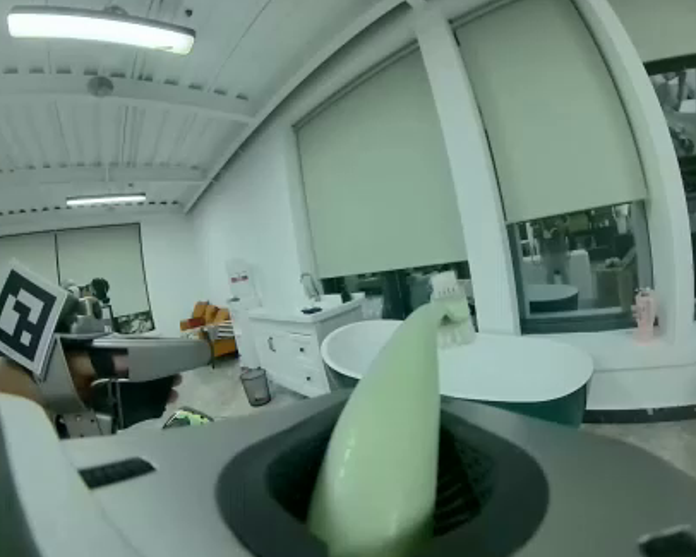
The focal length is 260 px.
### Tell me the depth offset from the spot at pixel <527, 211> to the spot at pixel <240, 52>.
46 cm.

### The spot at pixel <235, 405> is how far from the camera?
218 cm.

### bathtub visible?
Yes.

